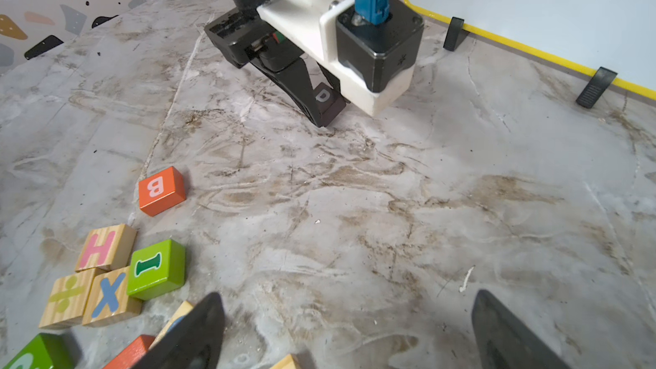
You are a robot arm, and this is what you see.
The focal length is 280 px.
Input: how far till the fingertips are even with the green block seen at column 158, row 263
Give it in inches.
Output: 3.0 inches forward.
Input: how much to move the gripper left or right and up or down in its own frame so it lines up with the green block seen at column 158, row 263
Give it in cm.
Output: Move 13.4 centimetres to the left and 6.7 centimetres down.
